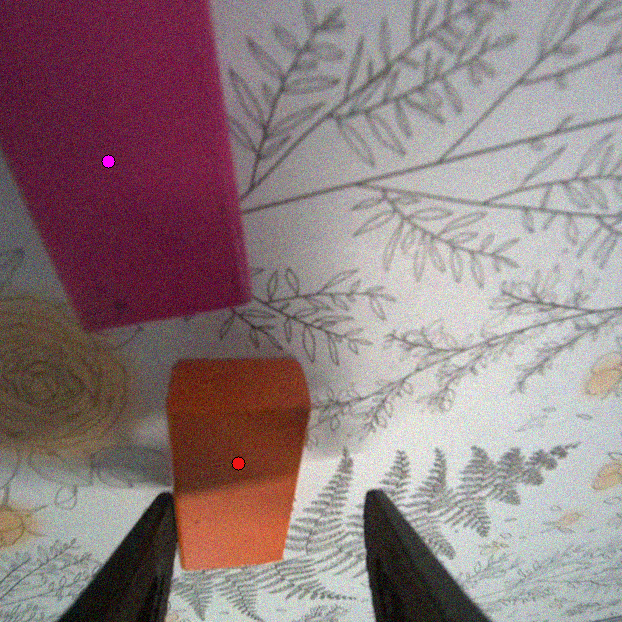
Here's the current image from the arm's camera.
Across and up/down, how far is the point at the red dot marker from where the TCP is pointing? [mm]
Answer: left: 7 millimetres and up: 22 millimetres
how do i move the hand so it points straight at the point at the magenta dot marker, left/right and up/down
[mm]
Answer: left: 21 millimetres and up: 83 millimetres
